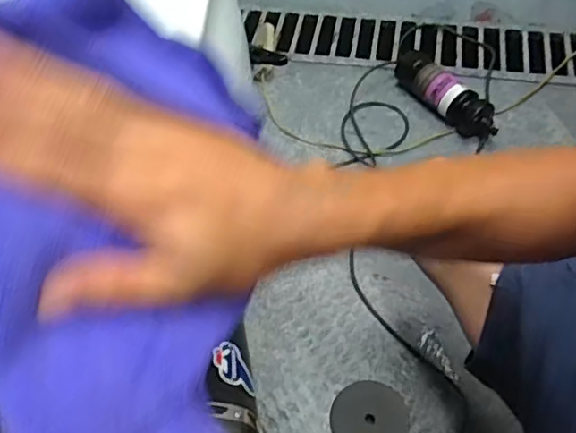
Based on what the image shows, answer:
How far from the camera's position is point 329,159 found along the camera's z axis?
3.988 feet

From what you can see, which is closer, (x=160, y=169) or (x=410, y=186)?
(x=160, y=169)

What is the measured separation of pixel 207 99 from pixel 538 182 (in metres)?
0.223

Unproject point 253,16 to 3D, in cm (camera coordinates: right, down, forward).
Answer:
(-9.2, -53.5, 152.8)

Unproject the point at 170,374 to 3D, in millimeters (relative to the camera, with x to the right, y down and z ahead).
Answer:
(-57, 77, 278)

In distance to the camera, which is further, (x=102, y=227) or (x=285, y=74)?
(x=285, y=74)

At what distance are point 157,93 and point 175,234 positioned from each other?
0.254 ft

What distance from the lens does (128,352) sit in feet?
0.874

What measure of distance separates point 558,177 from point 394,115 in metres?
0.941

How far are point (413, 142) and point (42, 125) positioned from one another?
43.45 inches

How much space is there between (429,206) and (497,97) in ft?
3.568

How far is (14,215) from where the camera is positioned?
24.4cm

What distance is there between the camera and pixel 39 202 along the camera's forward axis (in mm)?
250

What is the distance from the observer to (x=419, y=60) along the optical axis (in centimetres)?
129.1

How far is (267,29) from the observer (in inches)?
56.97

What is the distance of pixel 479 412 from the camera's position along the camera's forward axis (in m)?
0.881

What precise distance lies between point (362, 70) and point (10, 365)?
1259mm

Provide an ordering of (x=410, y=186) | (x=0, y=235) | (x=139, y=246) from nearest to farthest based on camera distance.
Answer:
1. (x=0, y=235)
2. (x=139, y=246)
3. (x=410, y=186)

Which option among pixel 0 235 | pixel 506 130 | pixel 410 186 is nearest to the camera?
pixel 0 235

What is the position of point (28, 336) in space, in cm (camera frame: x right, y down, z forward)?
(-11.1, 5.1, 24.4)

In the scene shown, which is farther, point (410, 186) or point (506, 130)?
point (506, 130)

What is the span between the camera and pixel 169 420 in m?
0.278

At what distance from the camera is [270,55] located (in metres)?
0.857
